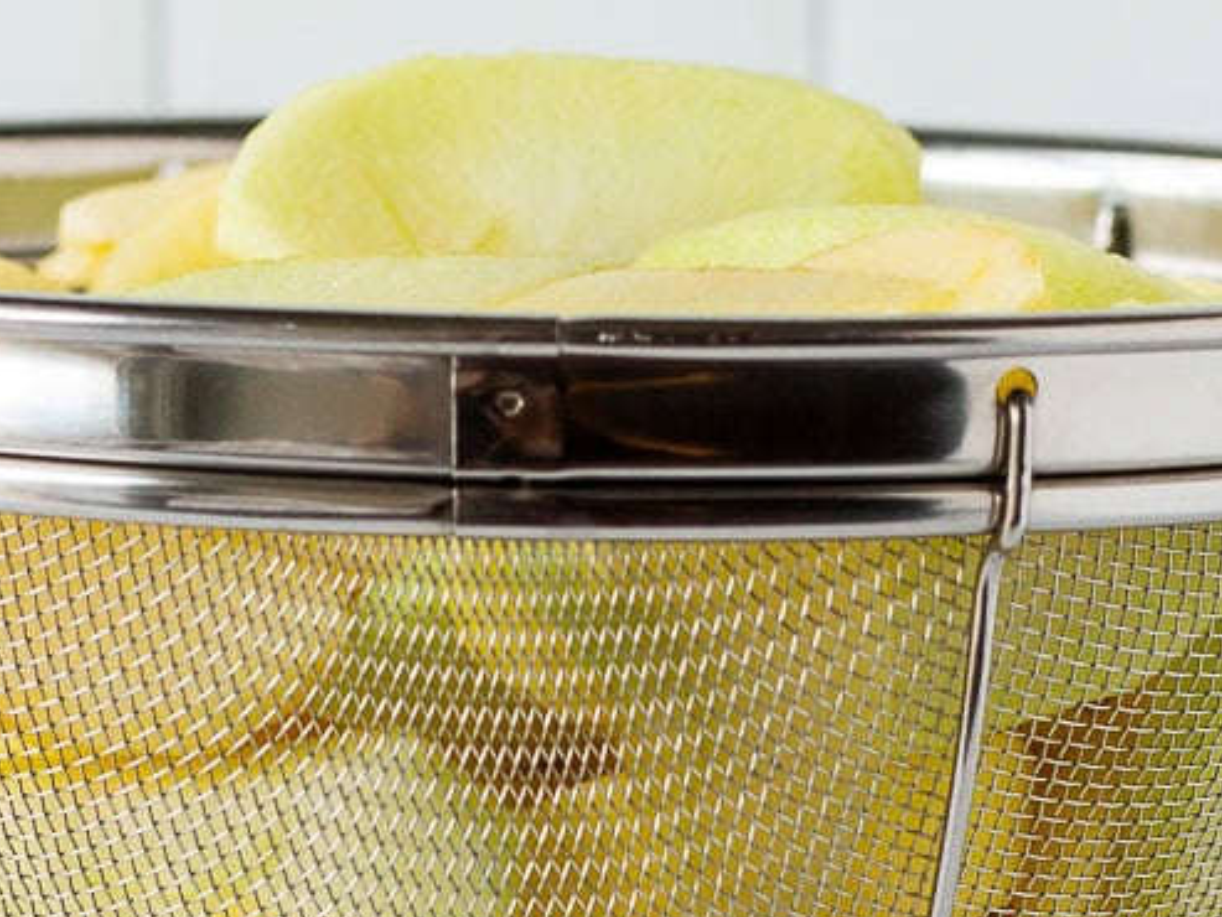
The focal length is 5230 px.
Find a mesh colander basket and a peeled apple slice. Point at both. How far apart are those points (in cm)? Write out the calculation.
Mesh colander basket: at (556, 645), depth: about 53.5 cm
Peeled apple slice: at (546, 159), depth: about 62.4 cm
Offset across the image: about 6.4 cm
Depth offset = 62.4 - 53.5 = 8.9 cm
Distance = sqrt(offset across the image^2 + depth offset^2) = sqrt(6.4^2 + 8.9^2) = 11.0 cm
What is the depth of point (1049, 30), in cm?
95.4
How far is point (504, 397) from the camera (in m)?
0.512
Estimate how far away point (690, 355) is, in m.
0.510
